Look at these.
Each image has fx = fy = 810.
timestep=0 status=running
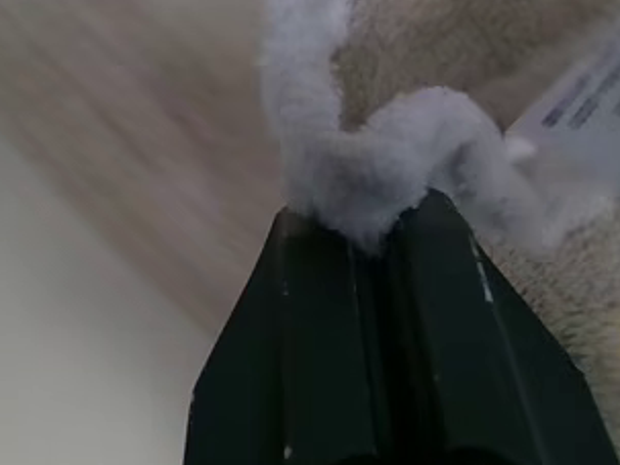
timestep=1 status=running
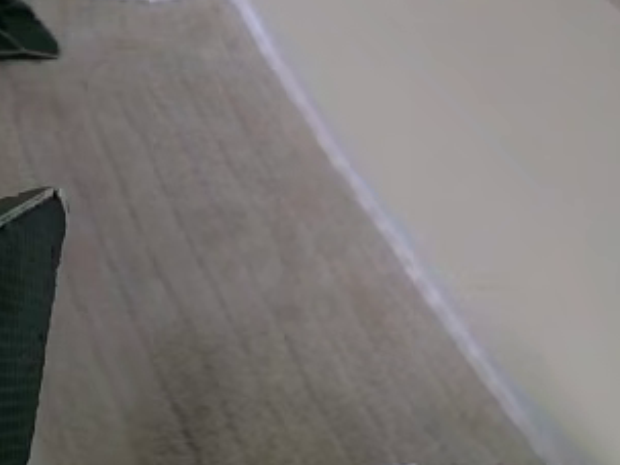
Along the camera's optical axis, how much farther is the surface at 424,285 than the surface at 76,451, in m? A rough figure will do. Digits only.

0.07

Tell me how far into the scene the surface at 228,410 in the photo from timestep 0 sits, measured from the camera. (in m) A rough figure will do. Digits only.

0.07

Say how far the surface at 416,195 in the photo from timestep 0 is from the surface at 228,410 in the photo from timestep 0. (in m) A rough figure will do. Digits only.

0.03

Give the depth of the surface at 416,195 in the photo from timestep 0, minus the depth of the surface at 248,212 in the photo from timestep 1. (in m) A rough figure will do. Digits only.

-0.17

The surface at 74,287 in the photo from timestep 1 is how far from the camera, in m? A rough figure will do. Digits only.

0.20

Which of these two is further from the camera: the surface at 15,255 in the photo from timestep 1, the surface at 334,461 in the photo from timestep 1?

surface at 334,461 in the photo from timestep 1

